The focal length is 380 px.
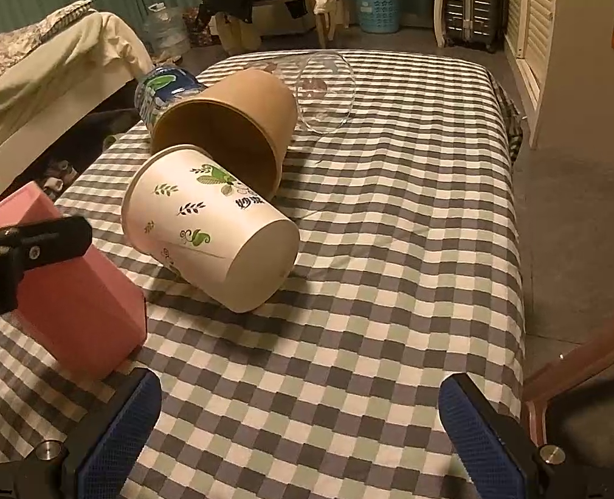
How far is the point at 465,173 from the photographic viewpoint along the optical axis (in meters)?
0.245

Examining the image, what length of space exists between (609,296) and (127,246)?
979 millimetres

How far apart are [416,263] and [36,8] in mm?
3313

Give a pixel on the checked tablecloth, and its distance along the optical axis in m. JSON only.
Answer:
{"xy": [362, 348], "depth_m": 0.166}

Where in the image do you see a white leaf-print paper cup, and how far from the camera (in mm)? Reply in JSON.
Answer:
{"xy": [211, 232], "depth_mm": 160}

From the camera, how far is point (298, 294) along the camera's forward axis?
0.635 ft

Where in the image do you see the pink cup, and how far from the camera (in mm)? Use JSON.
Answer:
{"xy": [77, 300], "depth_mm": 147}

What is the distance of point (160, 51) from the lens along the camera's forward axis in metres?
2.290

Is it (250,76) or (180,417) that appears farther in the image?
(250,76)

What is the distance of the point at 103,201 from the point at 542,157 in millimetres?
1272

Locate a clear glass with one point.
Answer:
[326, 89]

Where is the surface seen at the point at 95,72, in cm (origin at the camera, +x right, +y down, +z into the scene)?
(-83.8, -72.1, 120.9)

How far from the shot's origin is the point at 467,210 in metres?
0.218

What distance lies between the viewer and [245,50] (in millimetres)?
1822

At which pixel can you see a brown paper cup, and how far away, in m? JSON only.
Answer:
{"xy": [228, 129], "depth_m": 0.259}

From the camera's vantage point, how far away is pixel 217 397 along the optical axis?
6.28 inches

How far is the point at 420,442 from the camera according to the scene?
0.429 ft

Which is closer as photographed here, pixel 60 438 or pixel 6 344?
pixel 60 438

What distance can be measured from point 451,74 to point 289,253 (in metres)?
0.333

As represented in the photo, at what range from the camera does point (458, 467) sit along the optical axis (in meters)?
0.120

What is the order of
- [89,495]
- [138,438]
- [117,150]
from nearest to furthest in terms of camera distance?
1. [89,495]
2. [138,438]
3. [117,150]

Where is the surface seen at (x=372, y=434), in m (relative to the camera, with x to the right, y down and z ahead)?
(0.027, 0.075, 0.138)
